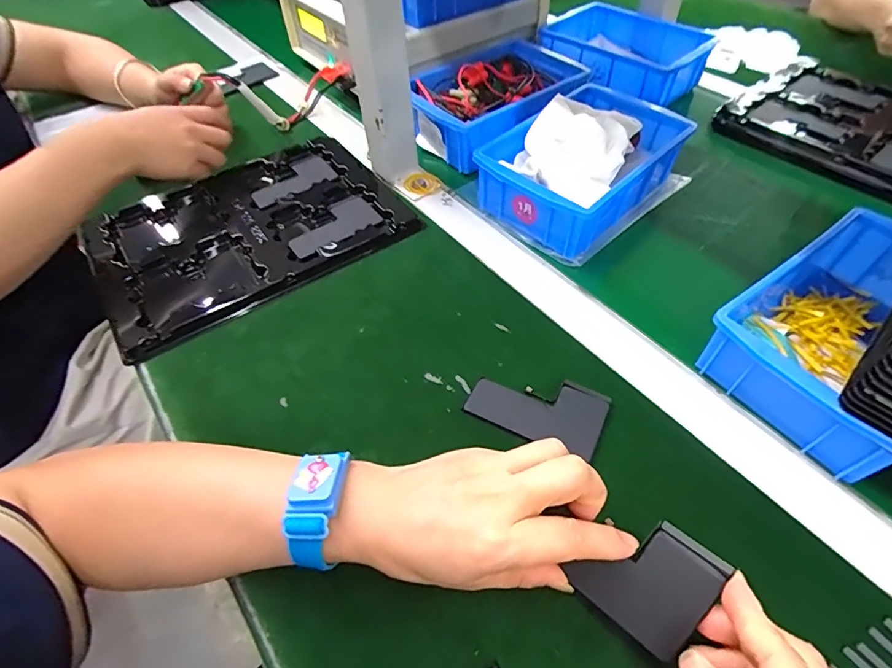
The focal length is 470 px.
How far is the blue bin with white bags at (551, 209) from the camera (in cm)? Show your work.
Edges: (506, 225), (641, 99)
Actual size: about 18.4 cm
Size in the image = sqrt((641 - 506)^2 + (225 - 99)^2) = 185 px
Depth = focal length * actual size / size in the image = 470 * 18.4 / 185 = 46.7 cm
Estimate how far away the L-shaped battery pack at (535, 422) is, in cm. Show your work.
Edges: (475, 385), (601, 432)
Actual size: about 10.0 cm
Size in the image = sqrt((601 - 475)^2 + (432 - 385)^2) = 134 px
Depth = focal length * actual size / size in the image = 470 * 10.0 / 134 = 35.1 cm
